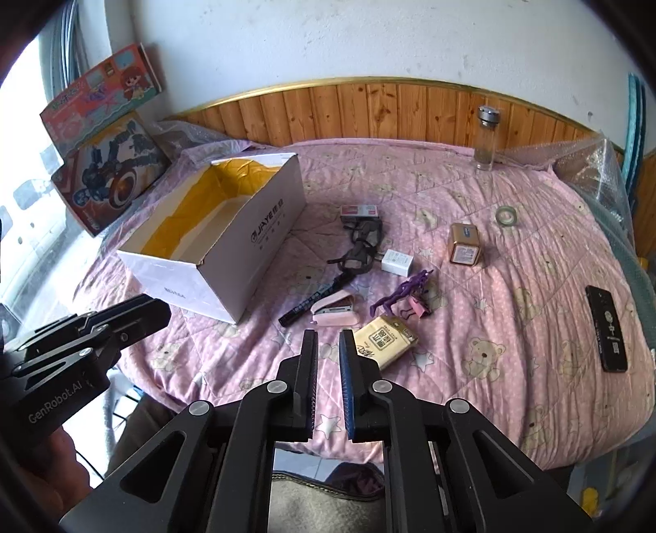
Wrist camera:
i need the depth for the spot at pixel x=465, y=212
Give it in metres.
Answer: 0.451 metres.
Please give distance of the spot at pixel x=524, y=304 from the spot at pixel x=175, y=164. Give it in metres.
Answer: 1.127 metres.
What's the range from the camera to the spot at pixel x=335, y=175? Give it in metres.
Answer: 0.608 metres.
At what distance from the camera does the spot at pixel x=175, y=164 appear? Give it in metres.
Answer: 0.803 metres.
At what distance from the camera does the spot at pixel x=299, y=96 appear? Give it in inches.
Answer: 26.6 inches.
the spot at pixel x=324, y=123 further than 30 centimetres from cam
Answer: Yep.
